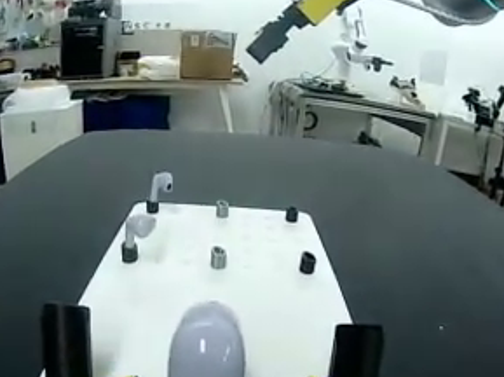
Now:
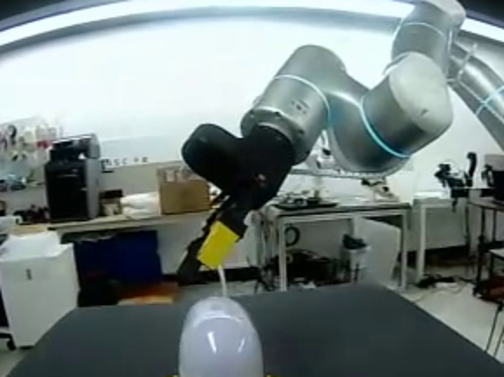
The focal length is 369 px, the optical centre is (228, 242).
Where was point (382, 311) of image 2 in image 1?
[432, 176]
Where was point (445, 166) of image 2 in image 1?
[475, 91]
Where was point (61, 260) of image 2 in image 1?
[69, 114]
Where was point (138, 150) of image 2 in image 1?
[161, 16]
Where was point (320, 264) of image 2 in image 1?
hidden
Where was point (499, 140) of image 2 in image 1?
out of view
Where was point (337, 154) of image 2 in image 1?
out of view
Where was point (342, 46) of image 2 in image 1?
out of view
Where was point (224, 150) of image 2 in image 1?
out of view
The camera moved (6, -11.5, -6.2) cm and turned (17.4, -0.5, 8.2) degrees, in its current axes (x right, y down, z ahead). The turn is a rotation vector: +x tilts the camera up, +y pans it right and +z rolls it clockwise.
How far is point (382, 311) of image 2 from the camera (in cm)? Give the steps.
Match in image 1: (432, 176)
Lens distortion: too large to triangulate
Depth ≈ 61.9 cm
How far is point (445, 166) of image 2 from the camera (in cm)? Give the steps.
Match in image 1: (475, 91)
Lens distortion: too large to triangulate
Depth ≈ 270.0 cm
